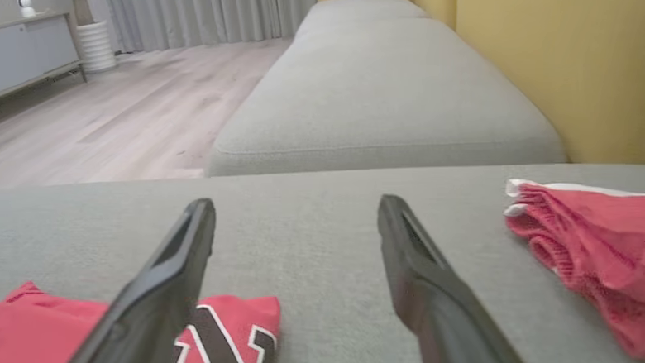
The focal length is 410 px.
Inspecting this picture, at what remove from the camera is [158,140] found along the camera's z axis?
1638 millimetres

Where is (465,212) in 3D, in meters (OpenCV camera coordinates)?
(0.121, 0.027, 0.356)

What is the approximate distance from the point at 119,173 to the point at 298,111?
980 mm

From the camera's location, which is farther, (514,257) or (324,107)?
(324,107)

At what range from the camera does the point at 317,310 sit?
0.866ft

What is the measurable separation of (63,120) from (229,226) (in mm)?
2160

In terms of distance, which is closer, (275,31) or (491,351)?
(491,351)

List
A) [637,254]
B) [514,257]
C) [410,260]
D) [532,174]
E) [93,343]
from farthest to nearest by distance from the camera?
1. [532,174]
2. [514,257]
3. [637,254]
4. [410,260]
5. [93,343]

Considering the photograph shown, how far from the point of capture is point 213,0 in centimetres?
353.2

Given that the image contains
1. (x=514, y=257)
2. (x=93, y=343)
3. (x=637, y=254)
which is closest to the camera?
(x=93, y=343)

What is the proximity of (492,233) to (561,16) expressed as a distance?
527 millimetres

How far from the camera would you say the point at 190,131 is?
171.1 centimetres

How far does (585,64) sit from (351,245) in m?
0.501

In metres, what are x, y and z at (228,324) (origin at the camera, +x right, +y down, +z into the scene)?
(-0.052, 0.079, 0.220)

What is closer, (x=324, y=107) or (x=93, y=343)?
(x=93, y=343)

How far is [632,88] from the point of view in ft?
1.716

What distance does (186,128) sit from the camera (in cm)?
173.4

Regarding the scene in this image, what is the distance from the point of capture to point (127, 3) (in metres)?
3.593

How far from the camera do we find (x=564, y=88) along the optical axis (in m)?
0.663

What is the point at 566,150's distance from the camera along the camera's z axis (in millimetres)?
650

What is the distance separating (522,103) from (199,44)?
3581 millimetres

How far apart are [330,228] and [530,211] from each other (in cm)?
14.8

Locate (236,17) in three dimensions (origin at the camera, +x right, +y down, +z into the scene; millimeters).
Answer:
(-771, -1474, 3590)
